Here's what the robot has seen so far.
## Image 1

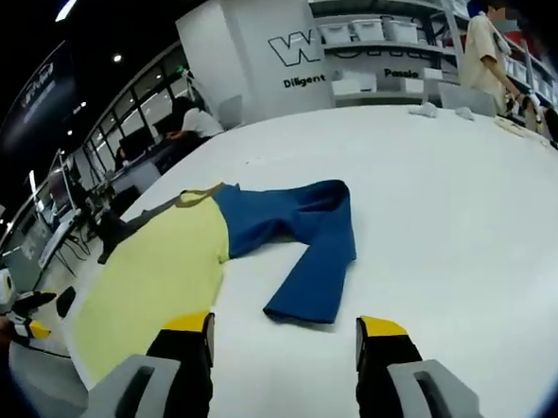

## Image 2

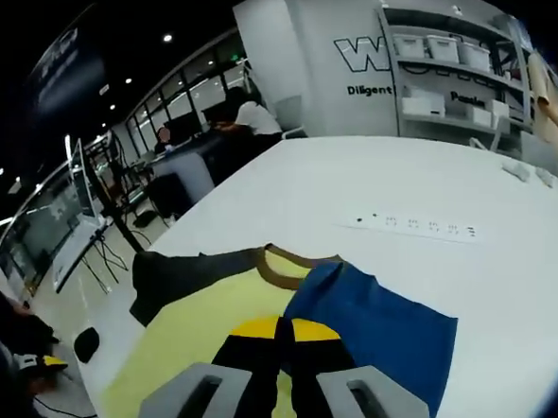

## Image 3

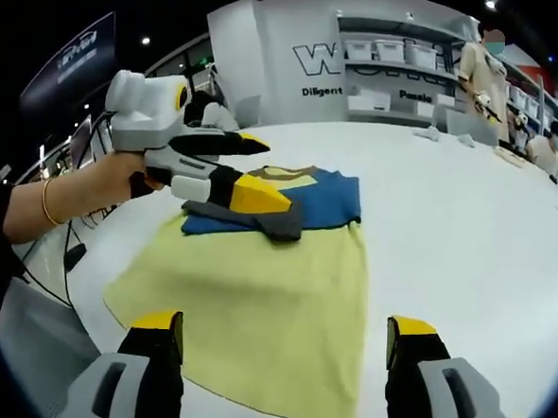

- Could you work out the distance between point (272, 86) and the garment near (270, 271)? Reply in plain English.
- roughly 272.1cm
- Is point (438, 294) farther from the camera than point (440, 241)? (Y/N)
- N
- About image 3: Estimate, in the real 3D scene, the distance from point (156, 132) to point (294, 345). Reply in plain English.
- Close to 21.8cm.
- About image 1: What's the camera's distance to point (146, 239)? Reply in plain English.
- 34.3cm.
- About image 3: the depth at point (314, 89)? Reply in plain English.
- That's 226.2cm.
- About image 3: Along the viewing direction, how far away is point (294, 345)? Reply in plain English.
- I'd estimate 14.5cm.
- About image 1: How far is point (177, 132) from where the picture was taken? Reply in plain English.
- About 195.9cm.
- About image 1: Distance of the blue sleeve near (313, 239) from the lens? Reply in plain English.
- Depth: 21.8cm.
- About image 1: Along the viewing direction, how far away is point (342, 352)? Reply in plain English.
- Close to 12.0cm.
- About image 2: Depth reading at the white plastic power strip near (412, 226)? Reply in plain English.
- That's 29.2cm.
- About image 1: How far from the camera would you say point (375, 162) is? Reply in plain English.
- Looks like 34.0cm.
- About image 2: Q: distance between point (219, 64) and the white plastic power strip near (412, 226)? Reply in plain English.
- Roughly 385.7cm.
